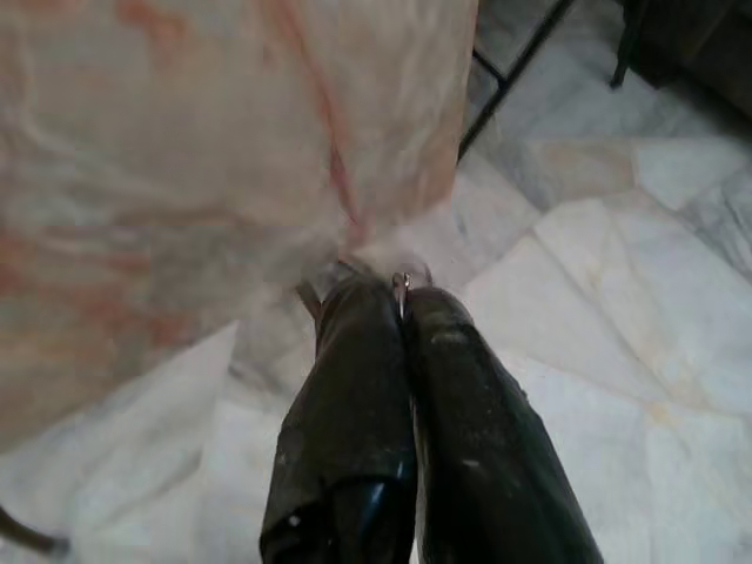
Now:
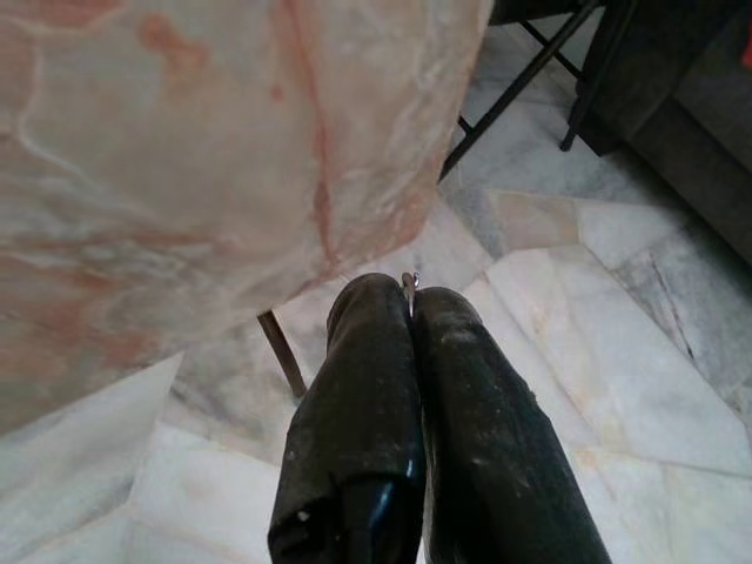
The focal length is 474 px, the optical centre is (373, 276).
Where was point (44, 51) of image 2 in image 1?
[24, 39]
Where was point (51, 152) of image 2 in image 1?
[55, 141]
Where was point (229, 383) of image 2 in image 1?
[283, 360]
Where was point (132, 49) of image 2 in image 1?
[108, 28]
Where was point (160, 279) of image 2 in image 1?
[188, 258]
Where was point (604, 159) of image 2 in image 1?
[662, 91]
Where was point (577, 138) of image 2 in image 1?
[629, 71]
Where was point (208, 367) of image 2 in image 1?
[262, 344]
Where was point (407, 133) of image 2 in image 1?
[416, 84]
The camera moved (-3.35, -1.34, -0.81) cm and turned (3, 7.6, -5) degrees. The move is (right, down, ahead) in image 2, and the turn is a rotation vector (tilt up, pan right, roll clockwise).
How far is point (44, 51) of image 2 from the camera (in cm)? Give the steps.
Same point in image 1: (24, 39)
Lens distortion: small
Corrected for the turn = (24, 39) rotated by (-3, -7.6, 5) degrees = (-48, 10)
Parallax in x = -48 - 44 = -92 px
Pixels from centre = -48 - 373 = -421 px
Depth = (focal length · move right - pixels from centre · move ahead) / parallax = (474 · (-3.35) - (-421) · (-0.81)) / (-92) = (-1587.9 - 341.01) / (-92) = -1928.91 / (-92) = 21.0 cm
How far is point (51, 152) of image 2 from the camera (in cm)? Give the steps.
Same point in image 1: (55, 141)
Lens distortion: small
Corrected for the turn = (55, 141) rotated by (-3, -7.6, 5) degrees = (-26, 123)
Parallax in x = -26 - 51 = -77 px
Pixels from centre = -26 - 373 = -399 px
Depth = (focal length · move right - pixels from centre · move ahead) / parallax = (474 · (-3.35) - (-399) · (-0.81)) / (-77) = (-1587.9 - 323.19) / (-77) = -1911.09 / (-77) = 24.8 cm
